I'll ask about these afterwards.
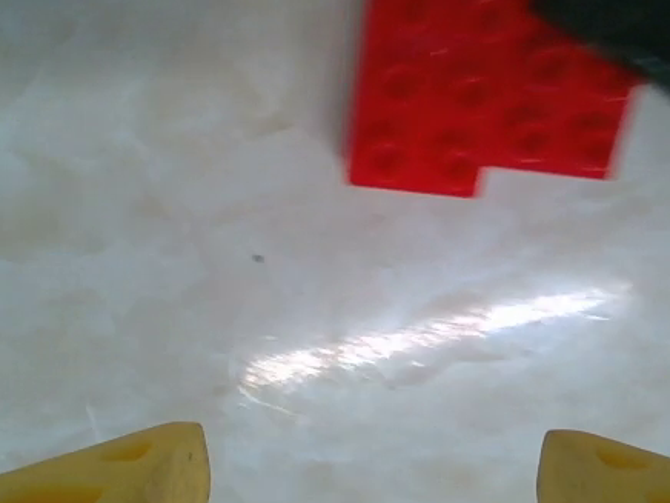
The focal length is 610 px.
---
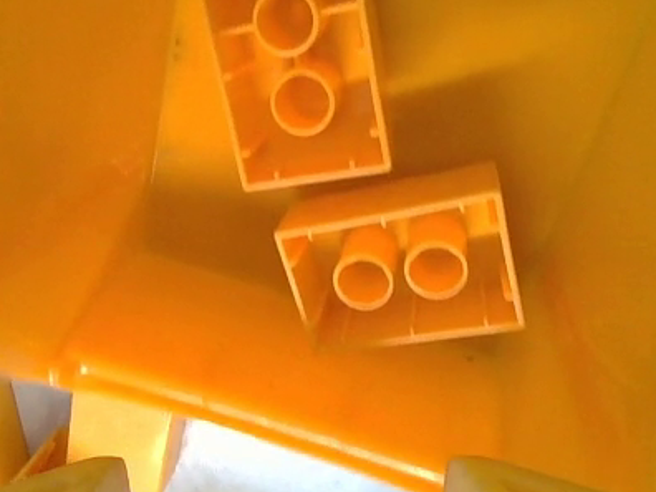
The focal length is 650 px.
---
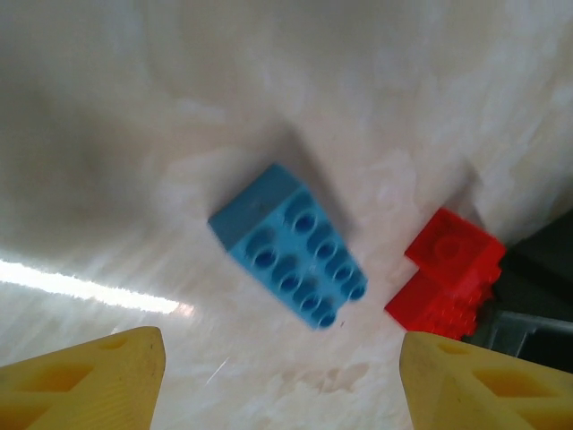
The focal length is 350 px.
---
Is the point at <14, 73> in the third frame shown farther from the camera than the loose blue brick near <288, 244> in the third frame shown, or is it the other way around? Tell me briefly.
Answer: the loose blue brick near <288, 244> in the third frame shown
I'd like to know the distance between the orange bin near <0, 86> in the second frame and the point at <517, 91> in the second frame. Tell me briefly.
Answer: Roughly 4 in in a straight line.
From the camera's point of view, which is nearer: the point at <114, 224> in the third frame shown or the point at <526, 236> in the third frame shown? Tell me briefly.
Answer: I'd say the point at <114, 224> in the third frame shown.
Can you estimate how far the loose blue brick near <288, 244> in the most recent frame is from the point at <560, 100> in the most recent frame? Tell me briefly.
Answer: I'd say 7 in.
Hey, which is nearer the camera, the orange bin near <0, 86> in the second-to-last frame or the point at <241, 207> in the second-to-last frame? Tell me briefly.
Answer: I'd say the orange bin near <0, 86> in the second-to-last frame.
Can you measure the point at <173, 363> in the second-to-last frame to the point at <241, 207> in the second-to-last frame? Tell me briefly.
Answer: Close to 2 in.
